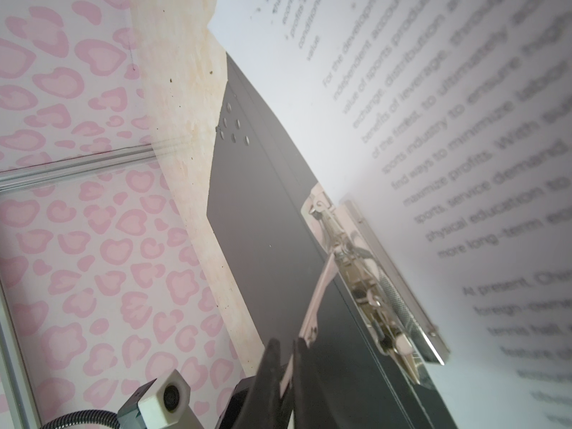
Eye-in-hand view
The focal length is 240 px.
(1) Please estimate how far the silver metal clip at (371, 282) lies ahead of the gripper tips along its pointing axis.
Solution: The silver metal clip at (371, 282) is 0.021 m ahead.
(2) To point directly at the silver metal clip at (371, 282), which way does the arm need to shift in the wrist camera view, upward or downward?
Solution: Looks like up.
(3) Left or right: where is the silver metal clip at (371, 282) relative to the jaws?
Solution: Pretty sure it's right.
